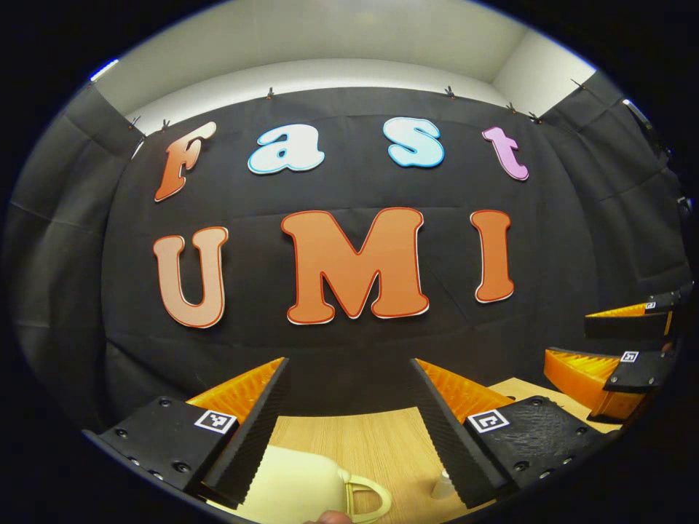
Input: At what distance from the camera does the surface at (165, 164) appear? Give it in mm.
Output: 515 mm
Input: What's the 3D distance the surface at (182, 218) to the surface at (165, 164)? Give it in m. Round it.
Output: 0.27 m
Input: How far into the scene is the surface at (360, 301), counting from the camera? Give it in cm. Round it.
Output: 50 cm
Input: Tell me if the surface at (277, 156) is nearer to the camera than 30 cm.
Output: no
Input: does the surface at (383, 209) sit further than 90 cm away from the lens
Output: no
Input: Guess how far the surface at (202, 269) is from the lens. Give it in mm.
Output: 503 mm
